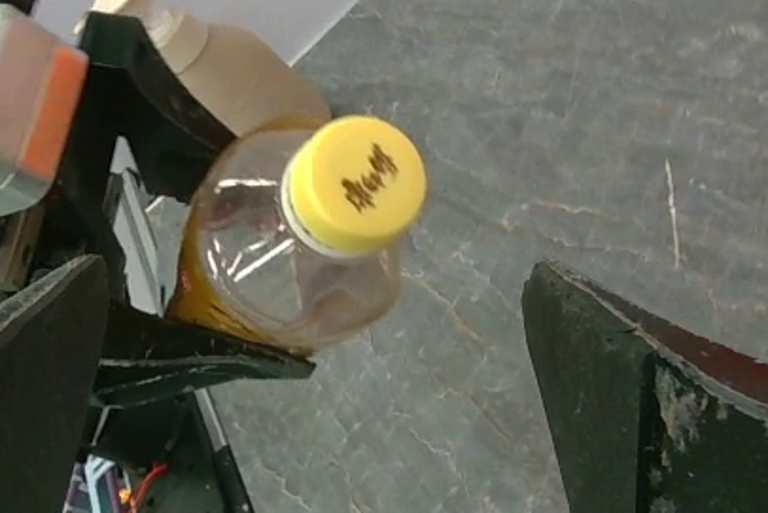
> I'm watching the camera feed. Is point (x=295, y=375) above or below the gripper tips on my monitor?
Below.
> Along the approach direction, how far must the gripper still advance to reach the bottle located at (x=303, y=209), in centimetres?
2 centimetres.
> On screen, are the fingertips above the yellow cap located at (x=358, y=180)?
No.
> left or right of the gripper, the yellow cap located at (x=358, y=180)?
Right.
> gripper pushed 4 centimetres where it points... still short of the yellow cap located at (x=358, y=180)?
No.
